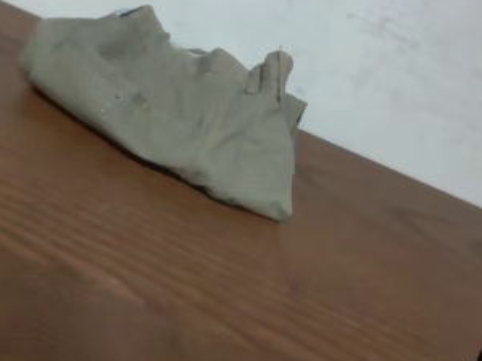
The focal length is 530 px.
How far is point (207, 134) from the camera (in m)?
0.45
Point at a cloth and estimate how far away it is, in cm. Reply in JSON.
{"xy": [200, 113], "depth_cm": 46.3}
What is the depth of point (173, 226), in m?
0.40
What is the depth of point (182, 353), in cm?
30.7
